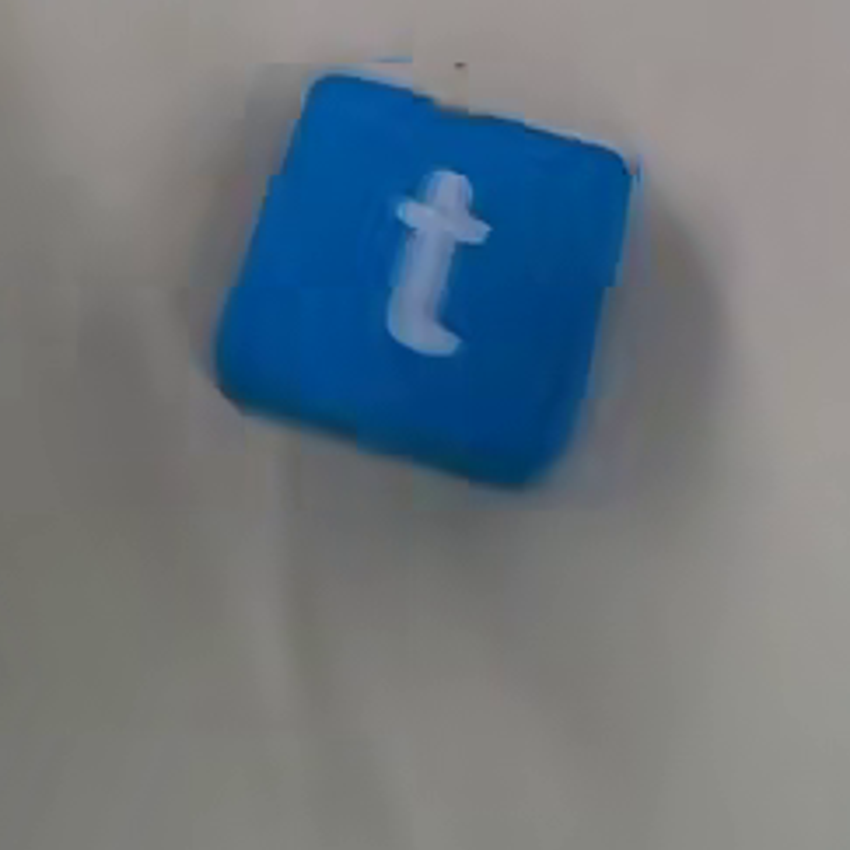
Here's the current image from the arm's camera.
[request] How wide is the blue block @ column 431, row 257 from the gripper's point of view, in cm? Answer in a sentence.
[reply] That'd be about 3.1 cm.
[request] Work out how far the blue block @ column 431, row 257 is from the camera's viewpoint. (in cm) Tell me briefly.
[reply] Around 11.9 cm.
